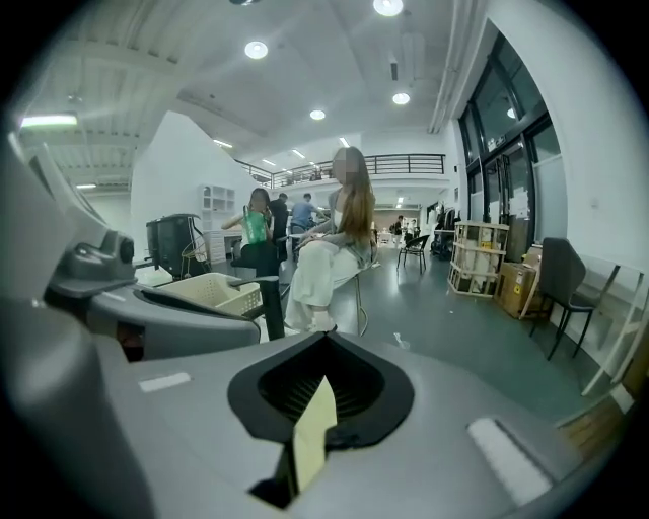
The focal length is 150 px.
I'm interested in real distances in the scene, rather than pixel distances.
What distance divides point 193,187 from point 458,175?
679.8cm

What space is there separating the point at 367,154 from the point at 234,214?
5.129 metres

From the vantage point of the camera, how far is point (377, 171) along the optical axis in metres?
5.141

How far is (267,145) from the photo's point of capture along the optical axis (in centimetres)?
560.9

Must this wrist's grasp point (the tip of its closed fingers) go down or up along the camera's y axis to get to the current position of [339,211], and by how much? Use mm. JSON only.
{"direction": "up", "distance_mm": 351}

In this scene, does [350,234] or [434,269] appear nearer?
[350,234]

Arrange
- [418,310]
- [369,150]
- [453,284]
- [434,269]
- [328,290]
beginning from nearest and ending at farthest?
[328,290], [418,310], [453,284], [434,269], [369,150]

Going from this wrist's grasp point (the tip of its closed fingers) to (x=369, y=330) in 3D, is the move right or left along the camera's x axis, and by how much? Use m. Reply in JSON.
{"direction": "right", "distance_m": 0.336}

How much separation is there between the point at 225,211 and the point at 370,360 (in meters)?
4.576

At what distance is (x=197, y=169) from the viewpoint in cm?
263.7

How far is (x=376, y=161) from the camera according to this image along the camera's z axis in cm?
500.7

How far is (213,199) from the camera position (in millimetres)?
3156

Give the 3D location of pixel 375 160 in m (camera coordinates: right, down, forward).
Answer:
(1.801, -3.585, 4.954)

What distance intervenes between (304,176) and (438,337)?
7257 millimetres

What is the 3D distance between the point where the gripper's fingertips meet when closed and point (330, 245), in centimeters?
74.3

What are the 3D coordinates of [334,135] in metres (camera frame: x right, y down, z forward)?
(0.289, -4.825, 5.081)

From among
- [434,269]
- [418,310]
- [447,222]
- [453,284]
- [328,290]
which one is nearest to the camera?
[328,290]

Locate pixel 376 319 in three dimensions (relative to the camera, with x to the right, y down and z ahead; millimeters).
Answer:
(431, 536, 1235)

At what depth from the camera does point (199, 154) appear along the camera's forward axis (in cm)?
259.2

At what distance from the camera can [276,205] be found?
1672 mm

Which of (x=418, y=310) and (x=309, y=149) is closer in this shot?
(x=418, y=310)

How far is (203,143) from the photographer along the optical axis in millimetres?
2607

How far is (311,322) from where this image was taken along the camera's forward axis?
0.835m

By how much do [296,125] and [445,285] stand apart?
6.810 meters

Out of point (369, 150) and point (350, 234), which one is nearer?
point (350, 234)

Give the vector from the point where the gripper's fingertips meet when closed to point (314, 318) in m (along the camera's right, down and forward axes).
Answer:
(-0.059, 0.285, 0.707)

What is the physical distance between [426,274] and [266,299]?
2.757 meters
